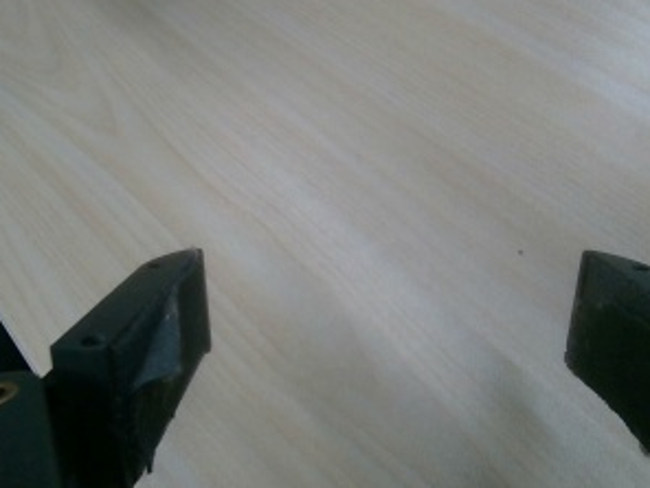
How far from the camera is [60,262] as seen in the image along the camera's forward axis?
15.5 cm

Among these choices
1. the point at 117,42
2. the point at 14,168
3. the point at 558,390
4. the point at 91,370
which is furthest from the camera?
the point at 117,42

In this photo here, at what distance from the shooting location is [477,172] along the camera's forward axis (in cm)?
15.5

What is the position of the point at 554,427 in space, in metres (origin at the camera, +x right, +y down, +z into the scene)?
(0.058, 0.046, 0.118)

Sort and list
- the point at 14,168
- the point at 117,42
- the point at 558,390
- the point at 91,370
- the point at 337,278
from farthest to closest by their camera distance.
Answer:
the point at 117,42 → the point at 14,168 → the point at 337,278 → the point at 558,390 → the point at 91,370

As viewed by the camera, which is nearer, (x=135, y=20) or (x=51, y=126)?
(x=51, y=126)

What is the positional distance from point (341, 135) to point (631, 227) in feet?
0.318

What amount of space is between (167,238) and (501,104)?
0.123 metres

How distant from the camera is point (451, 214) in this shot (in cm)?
14.9

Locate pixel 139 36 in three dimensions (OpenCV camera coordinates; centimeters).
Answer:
(-7.8, -8.7, 20.2)

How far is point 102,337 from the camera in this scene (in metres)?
0.065

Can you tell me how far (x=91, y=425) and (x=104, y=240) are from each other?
10.3 centimetres

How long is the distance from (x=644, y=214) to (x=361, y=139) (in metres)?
0.093

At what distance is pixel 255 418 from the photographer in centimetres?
12.6

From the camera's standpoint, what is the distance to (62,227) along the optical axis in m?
0.161

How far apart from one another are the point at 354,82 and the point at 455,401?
11.8cm

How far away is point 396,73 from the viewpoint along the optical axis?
0.586ft

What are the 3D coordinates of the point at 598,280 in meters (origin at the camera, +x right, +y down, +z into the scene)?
(0.050, 0.007, 0.085)

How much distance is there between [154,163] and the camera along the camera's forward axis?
0.169 metres

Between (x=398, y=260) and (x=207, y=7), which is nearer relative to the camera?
(x=398, y=260)

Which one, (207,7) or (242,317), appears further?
(207,7)

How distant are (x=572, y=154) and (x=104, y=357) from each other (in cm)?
15.0

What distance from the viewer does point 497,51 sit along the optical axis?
179mm
